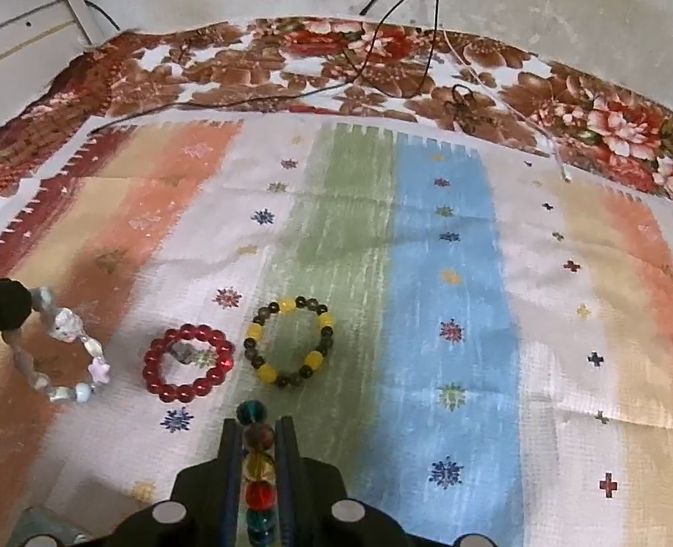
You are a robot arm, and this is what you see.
[INFO] striped cloth position in the image: x=564, y=334
[INFO] distance from the point at x=455, y=450 to the point at x=7, y=151: 81 centimetres
